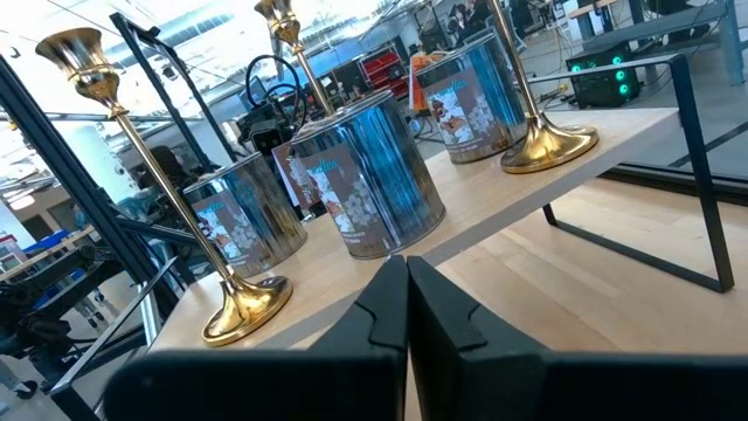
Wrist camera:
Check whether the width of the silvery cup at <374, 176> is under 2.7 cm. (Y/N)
N
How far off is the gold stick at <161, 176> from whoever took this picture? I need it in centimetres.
22.7 cm
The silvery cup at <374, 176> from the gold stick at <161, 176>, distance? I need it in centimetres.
12.8 cm
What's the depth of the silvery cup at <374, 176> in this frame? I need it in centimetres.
22.2 cm
